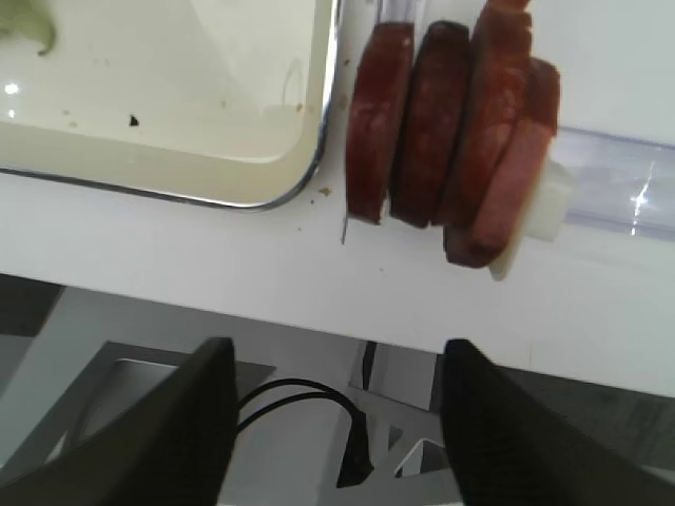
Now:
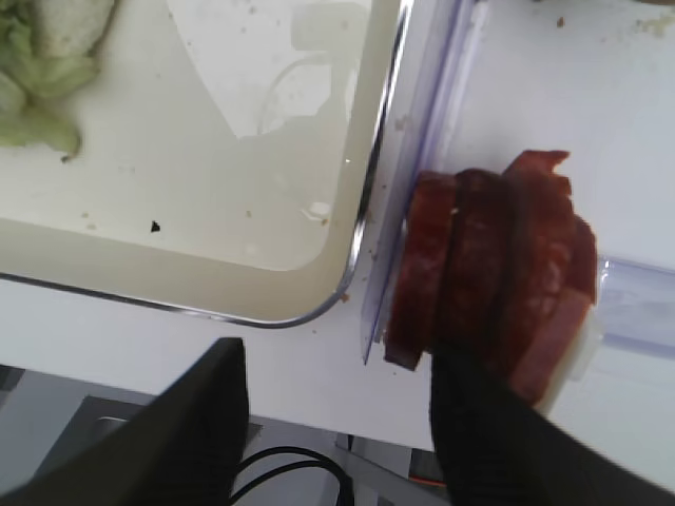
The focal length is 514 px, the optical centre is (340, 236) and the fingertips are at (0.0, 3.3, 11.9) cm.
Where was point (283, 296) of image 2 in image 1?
[261, 183]
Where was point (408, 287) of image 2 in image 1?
[359, 129]
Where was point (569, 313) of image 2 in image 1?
[529, 147]
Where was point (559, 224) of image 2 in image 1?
[515, 51]
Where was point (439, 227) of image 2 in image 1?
[390, 61]
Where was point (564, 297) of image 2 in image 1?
[523, 129]
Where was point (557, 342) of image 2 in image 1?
[519, 180]
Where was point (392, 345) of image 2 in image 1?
[353, 198]
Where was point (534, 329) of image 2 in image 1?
[491, 161]
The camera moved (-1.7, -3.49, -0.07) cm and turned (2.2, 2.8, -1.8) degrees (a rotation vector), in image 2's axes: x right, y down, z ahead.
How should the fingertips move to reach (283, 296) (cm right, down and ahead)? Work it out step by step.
Match in image 1: (261, 183)
Lens distortion: small
With the camera's turn undone = (261, 183) rotated by (-2.2, -2.8, 1.8) degrees = (237, 200)
Disparity in y = 200 - 296 = -96 px
Pixels from centre = 200 - 236 = -36 px
Depth = (focal length * move down - pixels from centre * move ahead) / disparity = (514 * (-3.49) - (-36) * (-0.07)) / (-96) = (-1793.86 - 2.52) / (-96) = -1796.38 / (-96) = 18.7 cm
Right of the camera = (x - centre x) * depth / focal length = (283 - 340) * 18.7 / 514 = -2.1 cm
Down from the camera = (y - centre y) * depth / focal length = (296 - 236) * 18.7 / 514 = 2.2 cm
Offset = (right, down, depth) - fingertips = (-2.1, 2.2, 18.7) - (0.0, 3.3, 11.9) = (-2.1, -1.1, 6.8) cm
Would closing now pinch that exact spot? no
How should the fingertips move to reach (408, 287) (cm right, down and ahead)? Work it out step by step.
Match in image 1: (359, 129)
Lens distortion: small
With the camera's turn undone = (359, 129) rotated by (-2.2, -2.8, 1.8) degrees = (337, 150)
Disparity in y = 150 - 287 = -137 px
Pixels from centre = 150 - 236 = -86 px
Depth = (focal length * move down - pixels from centre * move ahead) / disparity = (514 * (-3.49) - (-86) * (-0.07)) / (-137) = (-1793.86 - 6.02) / (-137) = -1799.88 / (-137) = 13.1 cm
Right of the camera = (x - centre x) * depth / focal length = (408 - 340) * 13.1 / 514 = 1.7 cm
Down from the camera = (y - centre y) * depth / focal length = (287 - 236) * 13.1 / 514 = 1.3 cm
Offset = (right, down, depth) - fingertips = (1.7, 1.3, 13.1) - (0.0, 3.3, 11.9) = (1.7, -2.0, 1.2) cm
Would closing now pinch that exact spot? no
